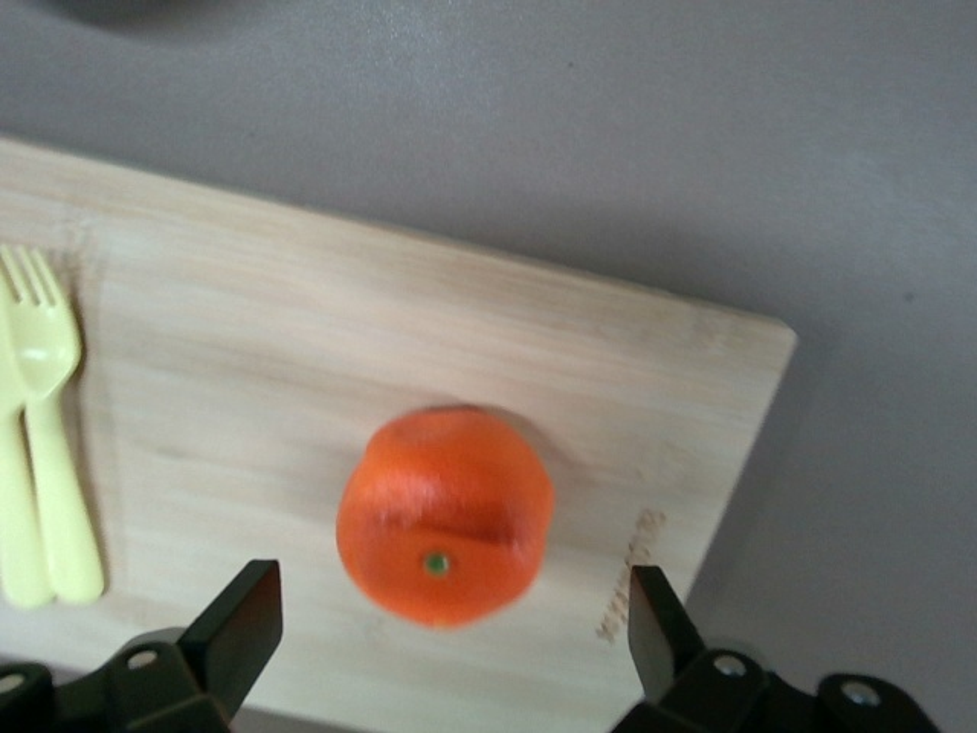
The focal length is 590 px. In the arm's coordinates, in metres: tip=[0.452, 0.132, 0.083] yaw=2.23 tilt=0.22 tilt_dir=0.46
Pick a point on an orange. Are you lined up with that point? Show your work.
Orange: at (444, 515)
Going straight down, the gripper lands at: (463, 551)
Gap right in the picture ~ -0.006 m
Gap up in the picture ~ 0.012 m
Picture right, in the arm's axes = (cos(yaw), sin(yaw)) = (cos(2.23), sin(2.23)) = (-0.612, 0.790)
Picture up, in the arm's axes = (-sin(yaw), cos(yaw)) = (-0.790, -0.612)
Move = gap right * picture right + gap up * picture up = -0.006 * (-0.612, 0.790) + 0.012 * (-0.790, -0.612) = (-0.006, -0.012) m
Target = tip + move = (0.452, 0.132) + (-0.006, -0.012) = (0.446, 0.120) m
Length of the move = sqrt((-0.006)**2 + (-0.012)**2) = 0.013 m
Lined up (within 0.02 m)? 0.013 < 0.02, so yes
